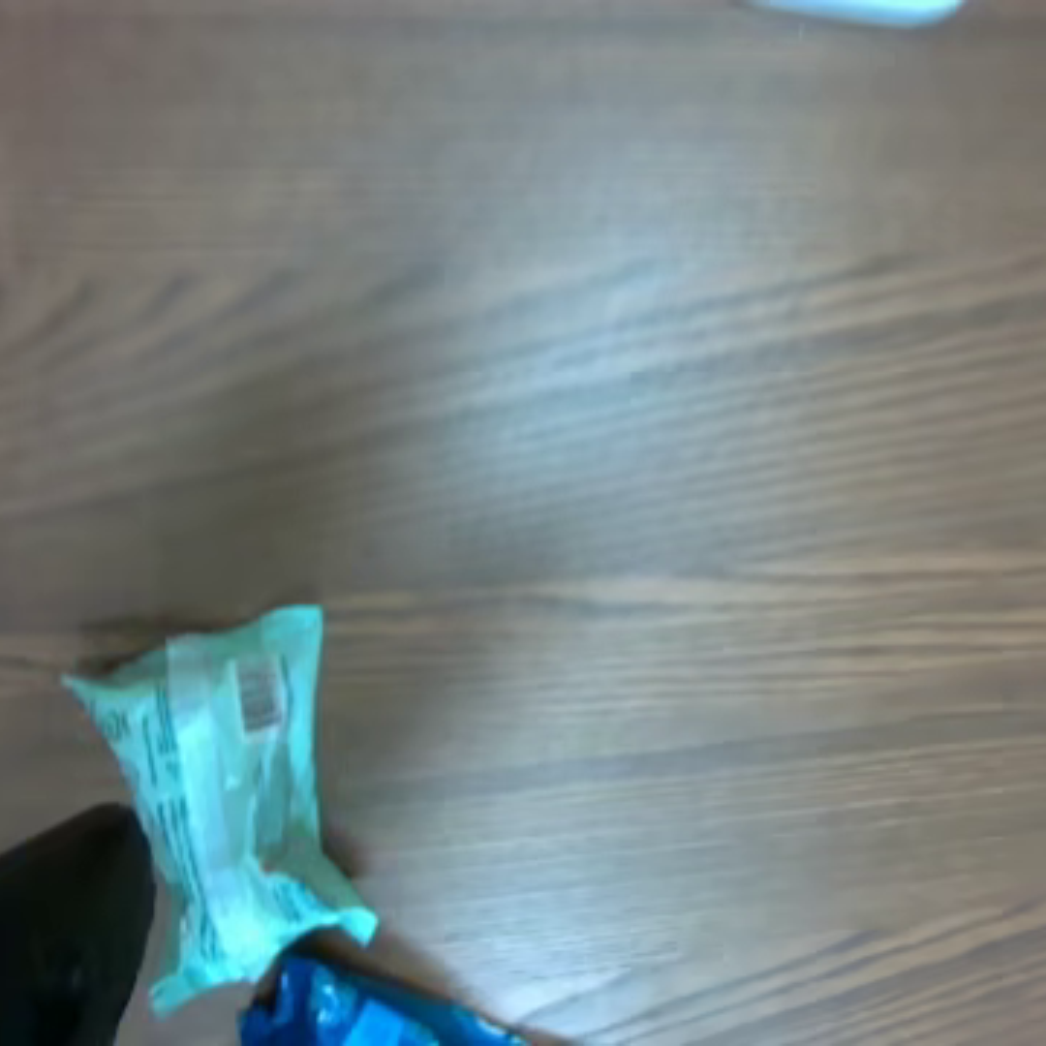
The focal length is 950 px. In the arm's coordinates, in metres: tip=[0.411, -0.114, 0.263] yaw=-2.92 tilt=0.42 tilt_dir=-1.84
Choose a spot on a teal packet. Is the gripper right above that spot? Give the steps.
Teal packet: at (201, 713)
Going straight down, the gripper lands at: (484, 551)
Gap right in the image: about -0.095 m
Gap up in the image: about -0.049 m
Image right, in the arm's axes = (cos(yaw), sin(yaw)) = (cos(-2.92), sin(-2.92)) = (-0.976, -0.220)
Image up, in the arm's axes = (-sin(yaw), cos(yaw)) = (0.220, -0.976)
Move = gap right * image right + gap up * image up = -0.095 * (-0.976, -0.220) + (-0.049) * (0.220, -0.976) = (0.082, 0.069) m
New position = tip + move = (0.411, -0.114) + (0.082, 0.069) = (0.493, -0.045) m
Distance to move = sqrt(0.082^2 + 0.069^2) = 0.107 m
Lined up (within 0.02 m)? 0.107 >= 0.02, so no
